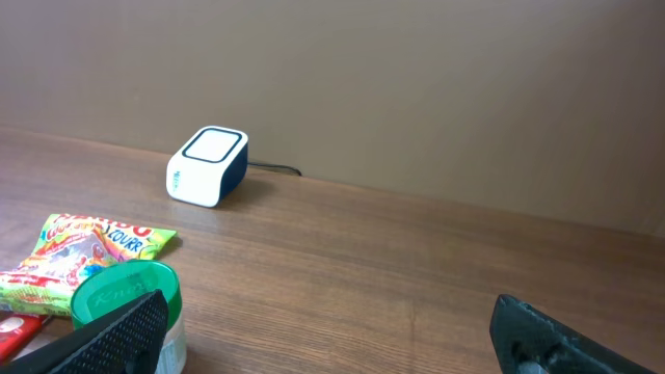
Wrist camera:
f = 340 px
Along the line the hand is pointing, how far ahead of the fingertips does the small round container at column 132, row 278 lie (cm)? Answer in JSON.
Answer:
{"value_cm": 11.5}
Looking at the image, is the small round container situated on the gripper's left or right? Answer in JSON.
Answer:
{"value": "left"}
